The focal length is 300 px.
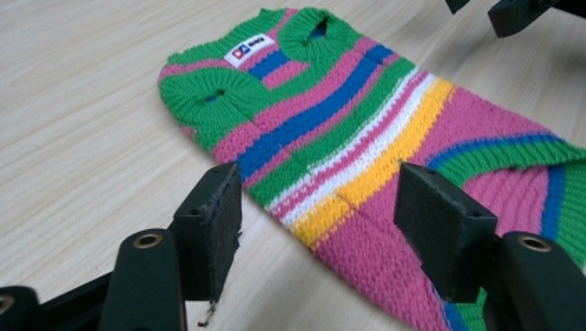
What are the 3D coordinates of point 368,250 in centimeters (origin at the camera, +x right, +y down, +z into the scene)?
(3.6, 4.0, 14.0)

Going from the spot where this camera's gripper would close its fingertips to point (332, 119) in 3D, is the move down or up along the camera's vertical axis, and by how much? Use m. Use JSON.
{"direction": "up", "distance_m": 0.035}

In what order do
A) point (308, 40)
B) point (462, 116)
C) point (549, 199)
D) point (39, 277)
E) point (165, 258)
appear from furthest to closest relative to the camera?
1. point (308, 40)
2. point (462, 116)
3. point (549, 199)
4. point (39, 277)
5. point (165, 258)

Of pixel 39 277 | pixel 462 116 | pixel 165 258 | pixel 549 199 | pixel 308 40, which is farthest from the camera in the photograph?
pixel 308 40

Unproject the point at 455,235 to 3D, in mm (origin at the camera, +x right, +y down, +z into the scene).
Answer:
(39, 17, 71)

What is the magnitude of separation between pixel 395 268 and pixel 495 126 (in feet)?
0.407

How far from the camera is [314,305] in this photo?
13.4 centimetres

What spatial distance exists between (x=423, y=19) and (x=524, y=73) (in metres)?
0.097

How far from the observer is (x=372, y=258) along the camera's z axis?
5.42 inches

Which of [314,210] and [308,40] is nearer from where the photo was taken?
[314,210]

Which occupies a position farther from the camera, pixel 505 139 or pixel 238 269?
pixel 505 139

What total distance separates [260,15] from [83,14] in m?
0.150

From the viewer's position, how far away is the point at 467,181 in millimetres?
170

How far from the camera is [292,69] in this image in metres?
0.216

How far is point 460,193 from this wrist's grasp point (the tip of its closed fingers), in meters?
0.048

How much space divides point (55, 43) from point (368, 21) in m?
0.256

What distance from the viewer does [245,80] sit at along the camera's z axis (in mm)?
206

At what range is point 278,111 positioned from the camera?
7.25 inches

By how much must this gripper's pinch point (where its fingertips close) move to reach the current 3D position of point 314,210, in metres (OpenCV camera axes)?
(0.001, 0.016, 0.038)

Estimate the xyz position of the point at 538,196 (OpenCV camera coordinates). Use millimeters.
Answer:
(140, 18, 168)

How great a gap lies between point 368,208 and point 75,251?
0.144m

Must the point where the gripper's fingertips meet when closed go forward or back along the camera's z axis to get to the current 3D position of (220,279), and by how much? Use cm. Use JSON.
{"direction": "back", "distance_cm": 3.7}

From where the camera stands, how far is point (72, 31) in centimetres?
23.6

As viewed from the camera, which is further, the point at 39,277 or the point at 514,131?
the point at 514,131

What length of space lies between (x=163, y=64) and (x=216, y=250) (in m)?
0.193

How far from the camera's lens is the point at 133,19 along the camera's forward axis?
9.83 inches

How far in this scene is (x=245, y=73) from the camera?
20.9 cm
